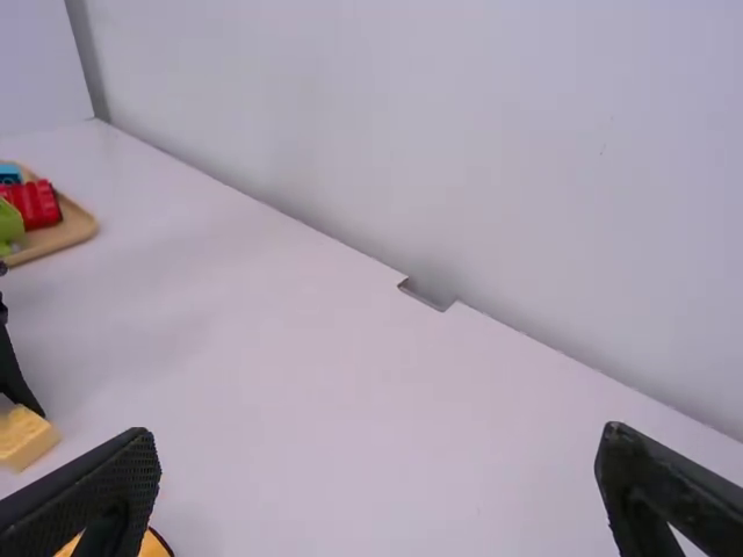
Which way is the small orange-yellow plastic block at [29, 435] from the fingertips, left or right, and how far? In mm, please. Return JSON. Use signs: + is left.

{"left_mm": 240}

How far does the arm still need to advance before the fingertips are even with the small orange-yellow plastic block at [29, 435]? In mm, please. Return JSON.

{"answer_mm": 164}

